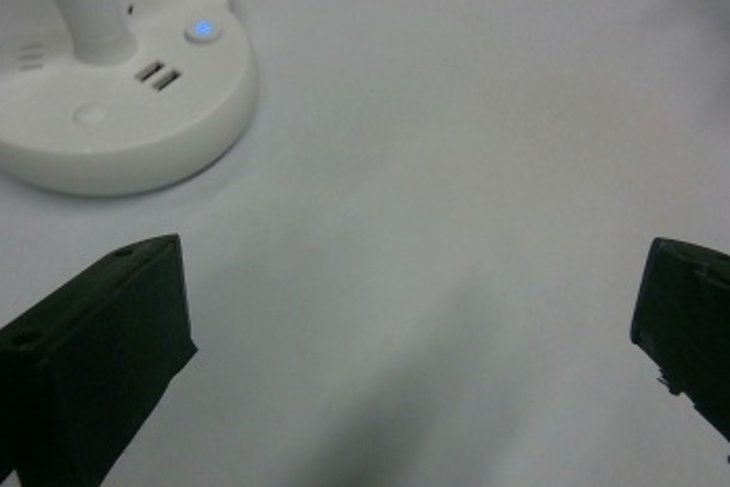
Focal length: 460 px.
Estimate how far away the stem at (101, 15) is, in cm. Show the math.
Physical size ≈ 2.0 cm
Edge pixels: (69, 29), (120, 8)
Size in the image = √((120 − 69)² + (29 − 8)²) = 55 px
Distance = focal length × physical size ÷ size in the image = 460 × 2.0 ÷ 55 = 16.7 cm
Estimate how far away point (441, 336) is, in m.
0.172
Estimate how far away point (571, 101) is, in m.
0.256
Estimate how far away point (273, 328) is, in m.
0.165
